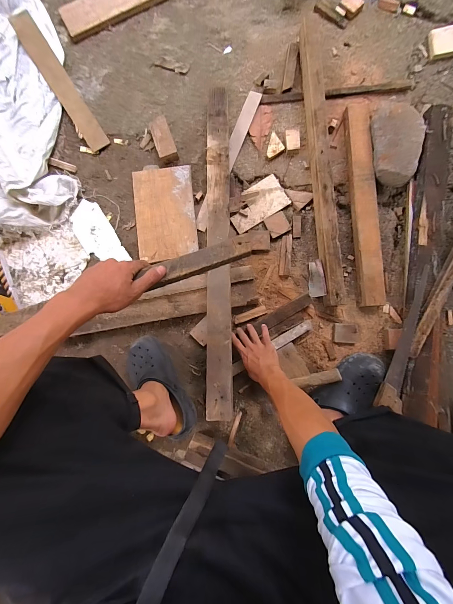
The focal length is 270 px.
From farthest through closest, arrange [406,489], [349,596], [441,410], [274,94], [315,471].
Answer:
1. [274,94]
2. [441,410]
3. [406,489]
4. [315,471]
5. [349,596]

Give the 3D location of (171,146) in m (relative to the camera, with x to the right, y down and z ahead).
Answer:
(-0.156, -0.438, 0.762)

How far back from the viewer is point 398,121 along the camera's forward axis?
0.704 meters

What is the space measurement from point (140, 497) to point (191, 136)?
2.851 ft

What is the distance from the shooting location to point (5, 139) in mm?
760

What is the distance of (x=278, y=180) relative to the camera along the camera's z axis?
2.575ft

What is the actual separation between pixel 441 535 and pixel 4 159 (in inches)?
45.16

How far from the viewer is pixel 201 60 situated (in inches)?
32.04

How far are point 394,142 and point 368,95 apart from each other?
20.7cm

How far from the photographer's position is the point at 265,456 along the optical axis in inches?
28.72

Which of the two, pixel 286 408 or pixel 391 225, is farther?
pixel 391 225

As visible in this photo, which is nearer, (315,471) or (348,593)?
(348,593)

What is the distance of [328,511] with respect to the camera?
0.287 metres

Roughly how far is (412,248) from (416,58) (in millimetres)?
593

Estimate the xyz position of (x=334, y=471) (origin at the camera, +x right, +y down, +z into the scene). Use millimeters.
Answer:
(129, 202, 323)

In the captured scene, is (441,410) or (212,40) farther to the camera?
(212,40)

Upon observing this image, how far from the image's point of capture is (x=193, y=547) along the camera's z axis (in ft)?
1.060

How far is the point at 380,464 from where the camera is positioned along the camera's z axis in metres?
0.452

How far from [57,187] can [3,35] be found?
49.3cm

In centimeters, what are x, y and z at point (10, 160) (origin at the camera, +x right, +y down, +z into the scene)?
(-58.1, -38.1, 72.7)

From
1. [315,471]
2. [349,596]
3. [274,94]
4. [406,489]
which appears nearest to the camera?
[349,596]

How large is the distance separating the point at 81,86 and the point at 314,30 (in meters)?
0.684

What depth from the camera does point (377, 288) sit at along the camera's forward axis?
71.2 centimetres
